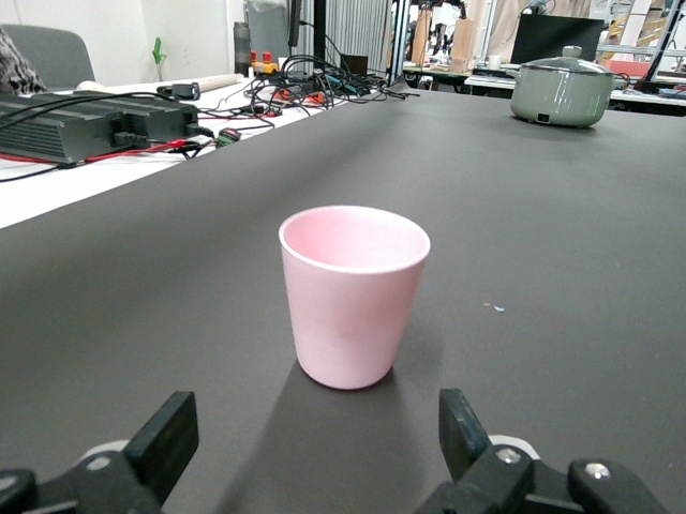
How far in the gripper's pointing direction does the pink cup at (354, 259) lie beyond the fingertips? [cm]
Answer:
About 9.1 centimeters, forward only.
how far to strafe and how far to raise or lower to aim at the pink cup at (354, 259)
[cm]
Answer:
The move is 1.5 centimeters to the right and 5.6 centimeters up.
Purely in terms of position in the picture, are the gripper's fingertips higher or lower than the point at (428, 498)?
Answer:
In the picture, the gripper's fingertips appear higher than the point at (428, 498).
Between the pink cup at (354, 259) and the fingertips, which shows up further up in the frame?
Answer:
In the frame, the pink cup at (354, 259) appears further up.
